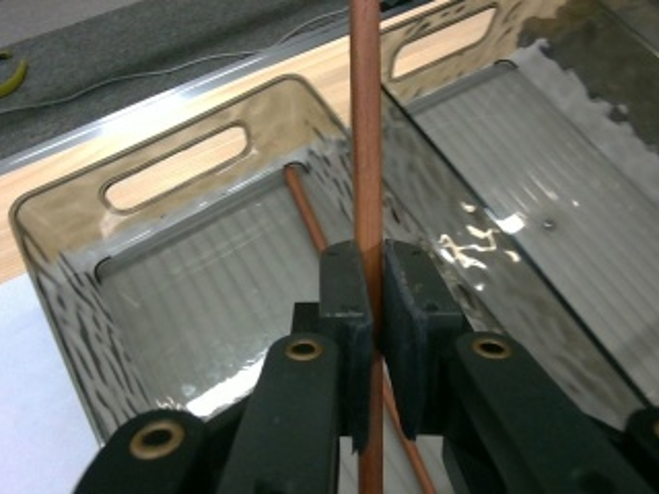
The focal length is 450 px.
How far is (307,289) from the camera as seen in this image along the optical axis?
0.264 metres

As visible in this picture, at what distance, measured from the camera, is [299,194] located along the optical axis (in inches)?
11.09

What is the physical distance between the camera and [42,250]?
21.0cm

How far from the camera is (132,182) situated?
0.237 meters

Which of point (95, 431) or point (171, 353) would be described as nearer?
point (95, 431)

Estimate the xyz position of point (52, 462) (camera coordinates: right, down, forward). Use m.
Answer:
(-0.140, 0.109, 0.225)

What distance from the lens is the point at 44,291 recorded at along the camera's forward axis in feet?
0.605

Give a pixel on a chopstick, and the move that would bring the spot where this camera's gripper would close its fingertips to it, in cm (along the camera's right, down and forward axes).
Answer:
(367, 155), offset (-0.3, -2.6, -2.4)

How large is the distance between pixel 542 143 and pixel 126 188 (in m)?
0.272

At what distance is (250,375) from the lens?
0.244m

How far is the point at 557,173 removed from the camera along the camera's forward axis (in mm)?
302

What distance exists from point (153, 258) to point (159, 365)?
0.216 ft

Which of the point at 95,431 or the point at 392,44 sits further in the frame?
the point at 392,44

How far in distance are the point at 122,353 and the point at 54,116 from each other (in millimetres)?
1218

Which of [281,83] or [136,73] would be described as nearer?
[281,83]

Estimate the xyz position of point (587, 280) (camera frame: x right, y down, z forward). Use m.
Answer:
(0.157, 0.021, 0.269)

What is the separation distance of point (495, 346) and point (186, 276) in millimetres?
227

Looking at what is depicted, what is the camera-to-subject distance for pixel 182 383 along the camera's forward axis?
24.1cm
